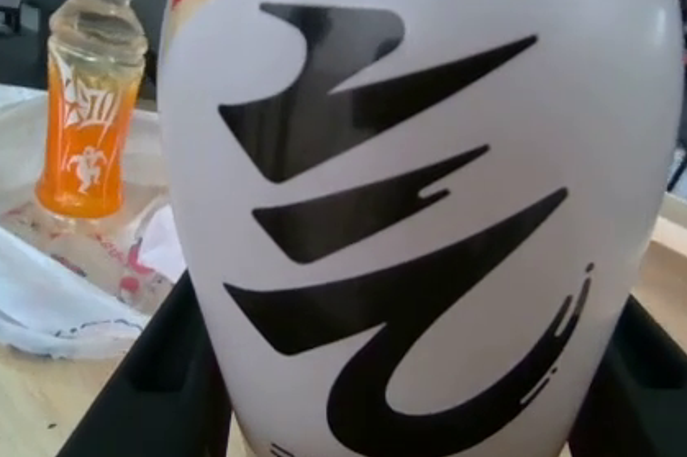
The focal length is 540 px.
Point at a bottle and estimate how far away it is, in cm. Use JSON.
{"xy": [420, 236], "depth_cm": 6.0}
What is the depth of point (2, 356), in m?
0.317
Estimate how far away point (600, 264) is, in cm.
6.7
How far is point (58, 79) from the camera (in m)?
0.393
